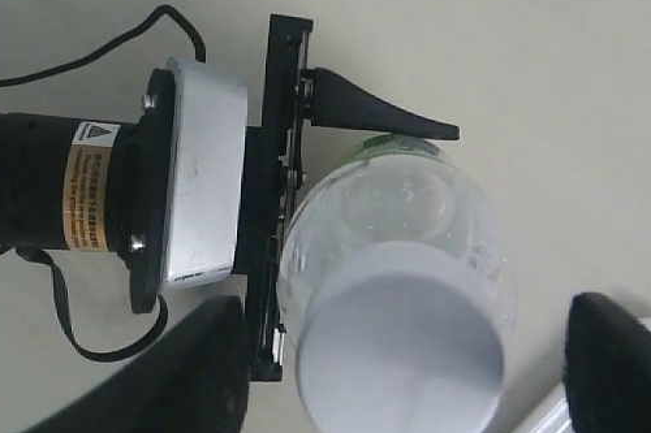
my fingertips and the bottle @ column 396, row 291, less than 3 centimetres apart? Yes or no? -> yes
